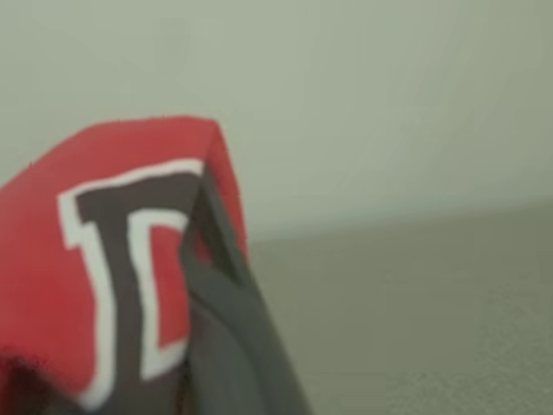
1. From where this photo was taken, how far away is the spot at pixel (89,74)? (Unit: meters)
About 0.413m from the camera.
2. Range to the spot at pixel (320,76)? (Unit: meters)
That's 0.515m.
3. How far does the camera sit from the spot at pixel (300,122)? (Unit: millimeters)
Roughly 534mm from the viewpoint.
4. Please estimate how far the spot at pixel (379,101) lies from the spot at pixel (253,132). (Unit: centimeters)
Around 10.9cm, point to point.
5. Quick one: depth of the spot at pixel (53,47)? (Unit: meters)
I'd estimate 0.389m.
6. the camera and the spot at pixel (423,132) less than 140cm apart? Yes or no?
yes
